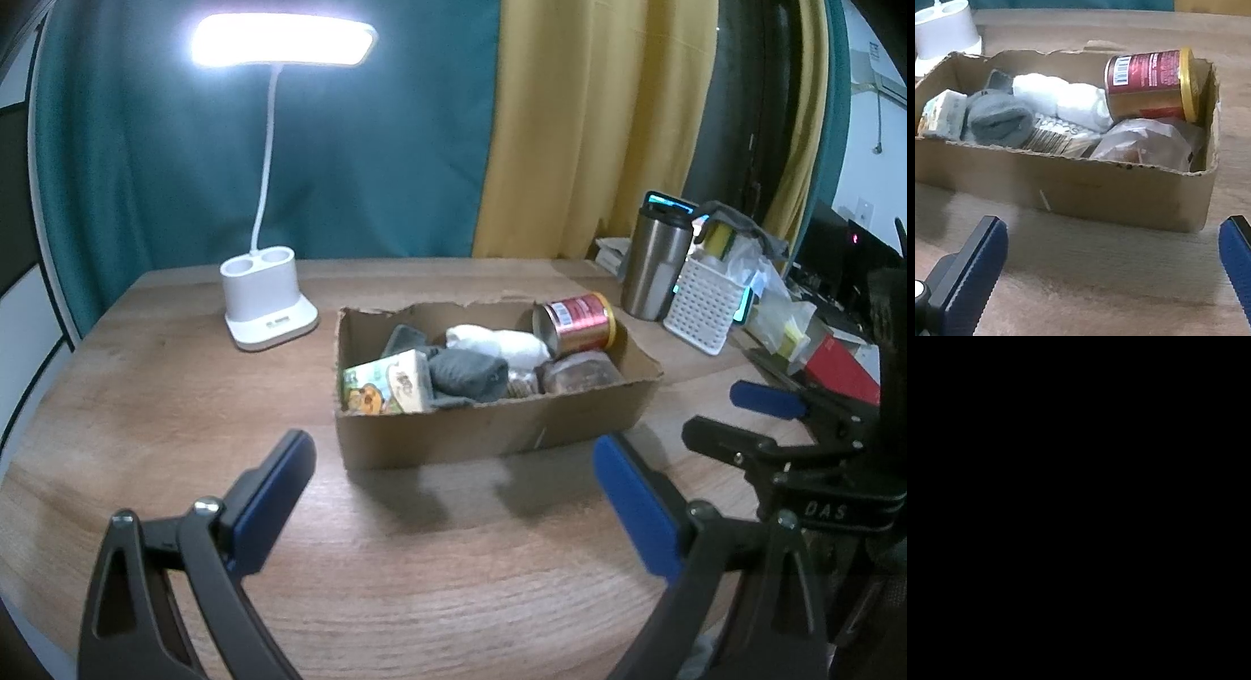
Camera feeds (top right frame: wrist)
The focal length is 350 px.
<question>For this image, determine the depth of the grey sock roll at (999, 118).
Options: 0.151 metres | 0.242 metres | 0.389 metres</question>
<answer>0.242 metres</answer>
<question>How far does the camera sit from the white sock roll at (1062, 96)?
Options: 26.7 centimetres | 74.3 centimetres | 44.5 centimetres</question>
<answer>26.7 centimetres</answer>
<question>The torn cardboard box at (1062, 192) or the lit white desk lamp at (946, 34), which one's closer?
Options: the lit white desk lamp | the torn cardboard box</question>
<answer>the torn cardboard box</answer>
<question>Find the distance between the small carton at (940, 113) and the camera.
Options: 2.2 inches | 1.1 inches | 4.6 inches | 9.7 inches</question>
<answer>9.7 inches</answer>
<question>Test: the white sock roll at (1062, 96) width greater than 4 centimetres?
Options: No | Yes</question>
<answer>No</answer>
